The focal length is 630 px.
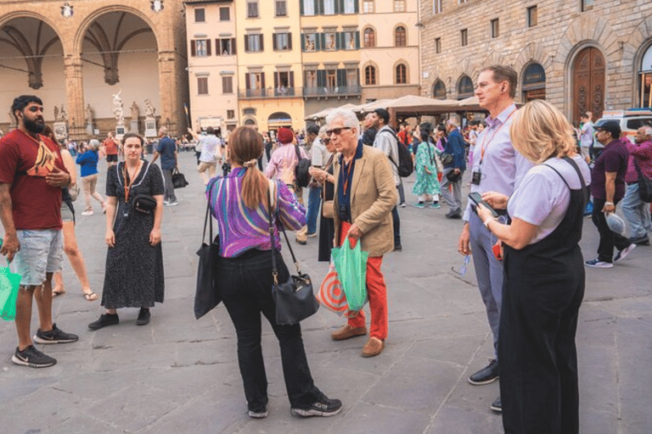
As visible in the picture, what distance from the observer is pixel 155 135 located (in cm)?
4647

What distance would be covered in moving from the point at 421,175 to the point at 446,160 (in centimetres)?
128

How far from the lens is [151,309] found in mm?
5711

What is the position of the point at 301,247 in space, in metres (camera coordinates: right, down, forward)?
(-0.32, 0.41, 8.42)

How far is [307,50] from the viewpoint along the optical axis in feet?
156

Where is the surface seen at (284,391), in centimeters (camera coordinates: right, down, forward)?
(-25, 104, 377)

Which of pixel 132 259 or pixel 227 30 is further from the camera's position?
pixel 227 30

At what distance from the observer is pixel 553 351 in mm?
2631

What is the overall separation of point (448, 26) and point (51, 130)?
3199 centimetres

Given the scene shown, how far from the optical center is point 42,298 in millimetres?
4699

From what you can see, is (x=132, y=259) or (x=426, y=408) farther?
(x=132, y=259)

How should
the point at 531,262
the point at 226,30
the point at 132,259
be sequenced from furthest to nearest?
the point at 226,30, the point at 132,259, the point at 531,262

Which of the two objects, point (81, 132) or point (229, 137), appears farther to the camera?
point (81, 132)

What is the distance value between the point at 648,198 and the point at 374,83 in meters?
40.7

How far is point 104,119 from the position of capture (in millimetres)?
52719

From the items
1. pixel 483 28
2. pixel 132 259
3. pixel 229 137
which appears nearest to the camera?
pixel 229 137

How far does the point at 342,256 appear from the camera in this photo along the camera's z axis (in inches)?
159

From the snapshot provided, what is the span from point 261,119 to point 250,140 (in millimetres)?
45799

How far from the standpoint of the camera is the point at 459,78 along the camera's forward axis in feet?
111

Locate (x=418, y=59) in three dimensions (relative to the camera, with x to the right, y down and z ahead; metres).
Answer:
(6.77, -11.57, 46.38)

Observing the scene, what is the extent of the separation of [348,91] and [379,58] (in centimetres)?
328

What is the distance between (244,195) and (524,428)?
1685mm

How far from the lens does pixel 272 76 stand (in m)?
47.6
